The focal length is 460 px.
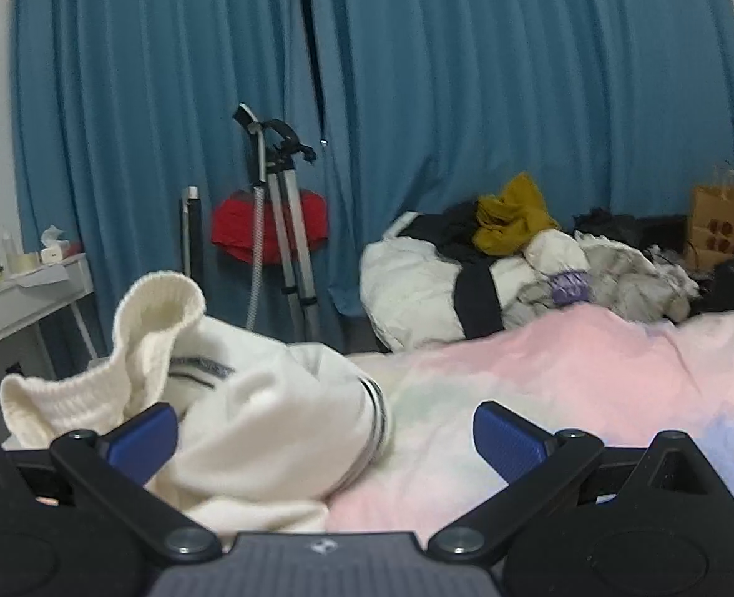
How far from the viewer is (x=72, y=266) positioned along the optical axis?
64.35 inches

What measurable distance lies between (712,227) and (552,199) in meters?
0.640

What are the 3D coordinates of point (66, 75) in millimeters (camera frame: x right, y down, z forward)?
(-1297, -995, 1557)

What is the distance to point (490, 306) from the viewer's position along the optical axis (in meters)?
1.136

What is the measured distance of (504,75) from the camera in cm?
149.7

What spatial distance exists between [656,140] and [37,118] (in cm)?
263.7

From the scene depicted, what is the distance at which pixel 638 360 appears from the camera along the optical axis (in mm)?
543

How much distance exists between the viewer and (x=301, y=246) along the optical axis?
1.456 metres

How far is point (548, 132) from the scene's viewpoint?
154.1 cm

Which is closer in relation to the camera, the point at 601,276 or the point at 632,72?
the point at 601,276

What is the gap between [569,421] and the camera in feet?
1.570

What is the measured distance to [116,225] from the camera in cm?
174.8

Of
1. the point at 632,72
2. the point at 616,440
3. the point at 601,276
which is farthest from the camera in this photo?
the point at 632,72

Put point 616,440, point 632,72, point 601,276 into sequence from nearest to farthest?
1. point 616,440
2. point 601,276
3. point 632,72

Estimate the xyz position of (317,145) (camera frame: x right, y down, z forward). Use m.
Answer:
(-0.175, -0.559, 1.632)

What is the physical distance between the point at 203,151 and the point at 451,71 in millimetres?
975

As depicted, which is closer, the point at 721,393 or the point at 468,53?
the point at 721,393

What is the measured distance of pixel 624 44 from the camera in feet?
4.593

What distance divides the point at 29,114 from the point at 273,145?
131.1 cm

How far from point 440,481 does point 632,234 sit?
126.6cm

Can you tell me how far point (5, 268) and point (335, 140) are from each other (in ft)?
4.758

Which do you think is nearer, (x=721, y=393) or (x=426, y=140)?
(x=721, y=393)

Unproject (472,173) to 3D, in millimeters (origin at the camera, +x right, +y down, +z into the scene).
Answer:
(385, -448, 1606)
